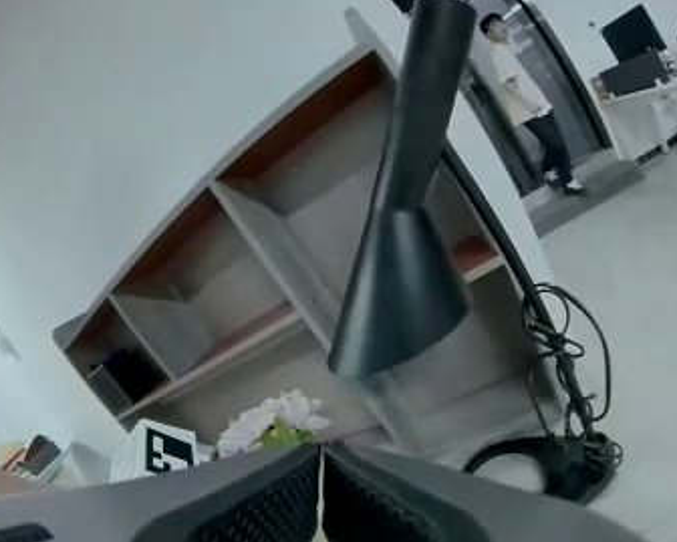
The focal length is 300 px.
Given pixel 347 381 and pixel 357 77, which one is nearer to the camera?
pixel 357 77

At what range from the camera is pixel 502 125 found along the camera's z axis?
258.1 cm

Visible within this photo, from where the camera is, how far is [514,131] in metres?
2.566

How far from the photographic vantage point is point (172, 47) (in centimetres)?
45.8

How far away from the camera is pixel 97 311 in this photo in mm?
509

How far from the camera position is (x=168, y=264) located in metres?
0.590

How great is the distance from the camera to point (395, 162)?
0.705ft

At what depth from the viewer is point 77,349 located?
0.595m

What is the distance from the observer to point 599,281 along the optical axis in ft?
4.820

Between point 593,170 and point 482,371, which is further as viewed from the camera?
point 593,170

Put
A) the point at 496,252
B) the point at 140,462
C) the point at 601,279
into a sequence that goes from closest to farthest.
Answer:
the point at 140,462 < the point at 496,252 < the point at 601,279

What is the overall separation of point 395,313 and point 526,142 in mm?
3174

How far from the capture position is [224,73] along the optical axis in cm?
45.6

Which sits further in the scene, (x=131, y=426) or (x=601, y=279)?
(x=601, y=279)

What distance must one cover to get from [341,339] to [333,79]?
279 mm

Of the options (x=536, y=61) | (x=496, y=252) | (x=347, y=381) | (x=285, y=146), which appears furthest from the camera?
(x=536, y=61)

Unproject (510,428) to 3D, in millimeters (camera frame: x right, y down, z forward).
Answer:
(279, 248, 416)

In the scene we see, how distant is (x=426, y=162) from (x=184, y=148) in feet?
1.572

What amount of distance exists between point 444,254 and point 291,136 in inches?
11.27

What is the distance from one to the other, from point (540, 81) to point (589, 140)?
733 millimetres

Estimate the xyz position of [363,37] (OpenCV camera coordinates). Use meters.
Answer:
(0.031, -0.275, 0.313)

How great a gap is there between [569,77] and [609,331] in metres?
2.589

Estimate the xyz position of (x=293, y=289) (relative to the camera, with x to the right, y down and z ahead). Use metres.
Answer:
(-0.060, 0.024, 0.402)
